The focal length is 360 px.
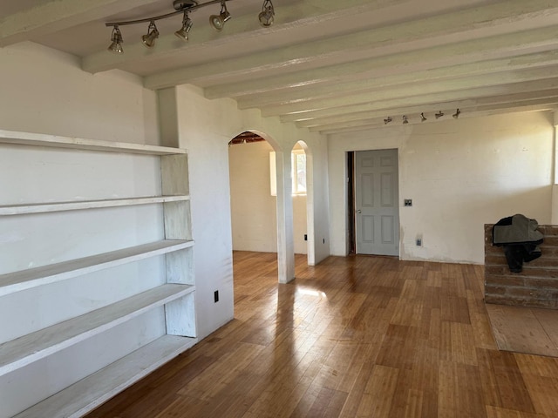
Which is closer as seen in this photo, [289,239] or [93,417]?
[93,417]

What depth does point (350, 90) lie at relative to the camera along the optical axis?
3.43 meters

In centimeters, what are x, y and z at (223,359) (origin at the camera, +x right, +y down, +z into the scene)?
(-48, 130, 310)

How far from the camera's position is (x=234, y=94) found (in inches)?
133

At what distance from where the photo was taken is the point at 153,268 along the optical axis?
318cm

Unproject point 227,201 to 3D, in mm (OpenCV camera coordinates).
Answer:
(-568, -81, 3922)

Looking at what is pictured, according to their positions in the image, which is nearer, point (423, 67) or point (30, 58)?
point (30, 58)

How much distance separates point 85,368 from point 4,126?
5.69 ft

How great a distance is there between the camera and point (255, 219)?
794 cm

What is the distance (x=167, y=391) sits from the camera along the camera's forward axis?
2641mm

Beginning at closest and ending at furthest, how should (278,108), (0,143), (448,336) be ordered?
(0,143) < (448,336) < (278,108)

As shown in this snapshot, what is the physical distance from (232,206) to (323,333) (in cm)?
498

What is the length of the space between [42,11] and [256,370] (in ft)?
8.98

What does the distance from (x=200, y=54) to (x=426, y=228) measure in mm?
5155

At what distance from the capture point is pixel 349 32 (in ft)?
7.60

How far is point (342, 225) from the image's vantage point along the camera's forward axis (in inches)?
281

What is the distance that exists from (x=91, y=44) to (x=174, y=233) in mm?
1586

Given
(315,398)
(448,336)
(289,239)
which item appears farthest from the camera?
(289,239)

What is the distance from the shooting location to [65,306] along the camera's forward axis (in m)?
2.47

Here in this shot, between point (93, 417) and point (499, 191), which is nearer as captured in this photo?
point (93, 417)

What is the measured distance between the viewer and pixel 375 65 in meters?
2.83

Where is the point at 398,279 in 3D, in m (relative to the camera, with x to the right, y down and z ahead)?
(1.79, 1.06, 5.40)

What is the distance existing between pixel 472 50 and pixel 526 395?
2.42 m
